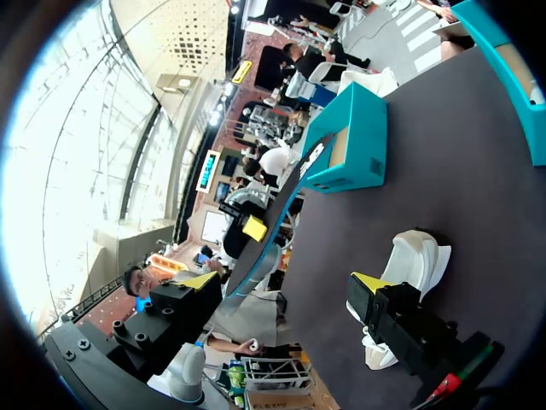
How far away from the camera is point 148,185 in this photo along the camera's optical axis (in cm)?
512.8

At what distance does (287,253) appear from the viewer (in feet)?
7.087

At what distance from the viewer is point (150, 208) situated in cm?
545.4

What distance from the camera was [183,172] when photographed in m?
6.541

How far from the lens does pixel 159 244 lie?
5660 mm

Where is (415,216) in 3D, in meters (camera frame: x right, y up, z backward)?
(0.280, -0.014, -0.313)

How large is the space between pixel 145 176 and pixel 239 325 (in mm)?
6469

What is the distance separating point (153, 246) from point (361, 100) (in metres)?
7.324

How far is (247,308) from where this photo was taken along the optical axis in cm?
90.4

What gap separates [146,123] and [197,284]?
7081 mm

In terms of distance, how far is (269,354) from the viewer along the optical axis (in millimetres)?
1731

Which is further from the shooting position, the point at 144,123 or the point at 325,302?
the point at 144,123

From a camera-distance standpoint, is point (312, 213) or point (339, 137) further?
point (312, 213)

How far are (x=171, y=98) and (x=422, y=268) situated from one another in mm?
7445

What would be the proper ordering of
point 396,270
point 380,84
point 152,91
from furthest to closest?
point 152,91, point 380,84, point 396,270

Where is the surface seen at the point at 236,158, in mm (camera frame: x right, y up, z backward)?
(-2027, 2150, -7074)

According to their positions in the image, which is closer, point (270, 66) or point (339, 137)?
point (339, 137)

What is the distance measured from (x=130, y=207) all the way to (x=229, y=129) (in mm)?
4863

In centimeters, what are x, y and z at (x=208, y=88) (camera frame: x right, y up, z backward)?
(-292.6, 463.0, -522.5)

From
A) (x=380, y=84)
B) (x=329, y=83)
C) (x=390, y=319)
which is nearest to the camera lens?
(x=390, y=319)

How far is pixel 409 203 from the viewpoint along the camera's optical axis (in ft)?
1.111

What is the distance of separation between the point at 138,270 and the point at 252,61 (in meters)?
6.985

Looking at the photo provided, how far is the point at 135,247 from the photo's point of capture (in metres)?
4.183
